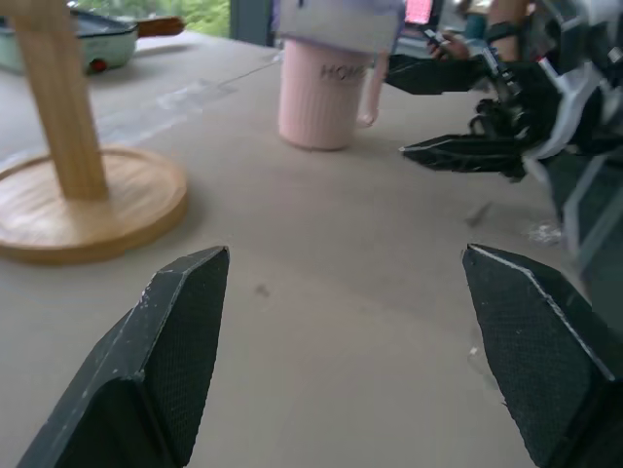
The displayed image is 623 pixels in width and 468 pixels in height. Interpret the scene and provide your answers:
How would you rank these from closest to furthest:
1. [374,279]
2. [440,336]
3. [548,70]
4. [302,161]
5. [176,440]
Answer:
[176,440], [440,336], [374,279], [548,70], [302,161]

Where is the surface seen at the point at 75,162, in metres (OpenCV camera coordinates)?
(-0.138, -0.042, 0.222)

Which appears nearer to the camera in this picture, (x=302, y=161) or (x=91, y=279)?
(x=91, y=279)

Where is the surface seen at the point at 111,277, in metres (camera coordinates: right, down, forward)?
(-0.104, 0.022, 0.199)

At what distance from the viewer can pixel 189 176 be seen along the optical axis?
294 mm

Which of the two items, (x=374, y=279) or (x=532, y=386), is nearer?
(x=532, y=386)

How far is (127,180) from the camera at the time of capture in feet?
0.848

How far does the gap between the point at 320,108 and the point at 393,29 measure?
0.085 metres

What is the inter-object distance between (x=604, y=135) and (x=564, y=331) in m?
0.281

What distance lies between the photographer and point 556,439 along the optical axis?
0.212ft

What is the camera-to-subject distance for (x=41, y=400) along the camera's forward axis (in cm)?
14.0

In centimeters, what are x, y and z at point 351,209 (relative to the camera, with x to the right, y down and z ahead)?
(2.8, -1.9, 28.3)

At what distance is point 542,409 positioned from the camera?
6.8 centimetres

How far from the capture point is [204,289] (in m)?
0.083

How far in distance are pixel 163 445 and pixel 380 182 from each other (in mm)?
282

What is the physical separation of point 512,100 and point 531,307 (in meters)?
0.253

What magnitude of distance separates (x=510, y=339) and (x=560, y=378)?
1.6 centimetres

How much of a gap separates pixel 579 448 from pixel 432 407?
106 mm

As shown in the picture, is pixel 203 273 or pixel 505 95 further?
pixel 505 95

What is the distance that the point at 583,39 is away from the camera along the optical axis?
240 mm

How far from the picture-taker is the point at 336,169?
33.6cm

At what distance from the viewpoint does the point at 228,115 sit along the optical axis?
41.1 centimetres

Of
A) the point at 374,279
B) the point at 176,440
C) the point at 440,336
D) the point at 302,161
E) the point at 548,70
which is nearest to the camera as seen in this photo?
the point at 176,440
